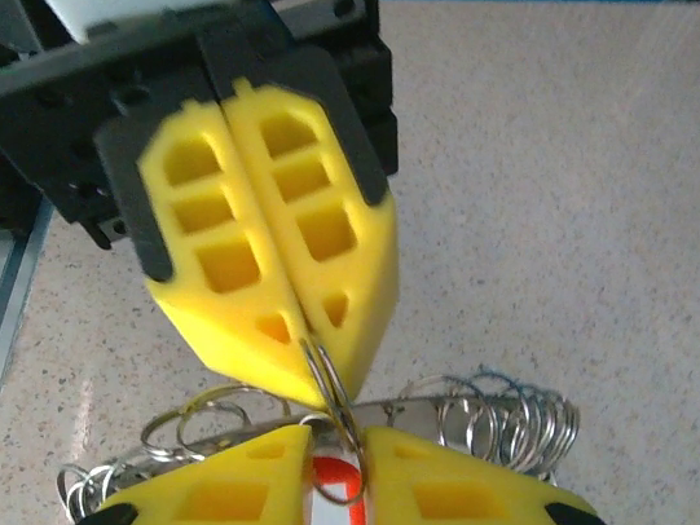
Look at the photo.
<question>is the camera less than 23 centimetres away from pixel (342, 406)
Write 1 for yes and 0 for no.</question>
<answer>1</answer>
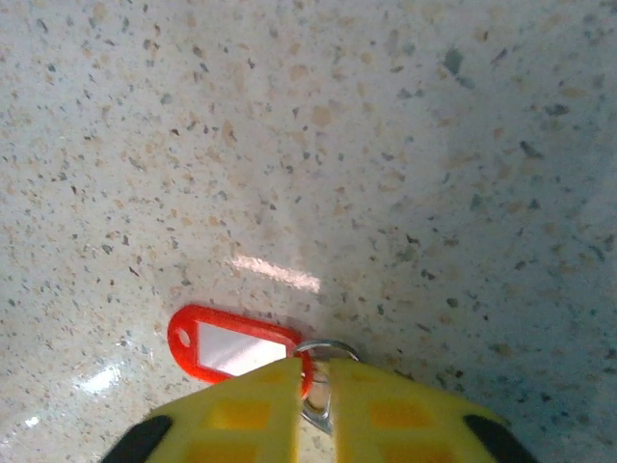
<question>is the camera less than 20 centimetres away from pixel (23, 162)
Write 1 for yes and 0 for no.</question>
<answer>1</answer>
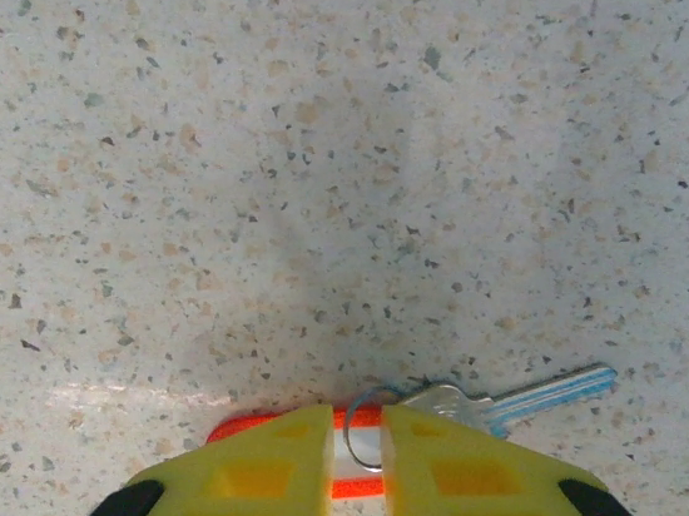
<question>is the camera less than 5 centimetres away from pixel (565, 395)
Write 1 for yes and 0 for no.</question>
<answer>0</answer>
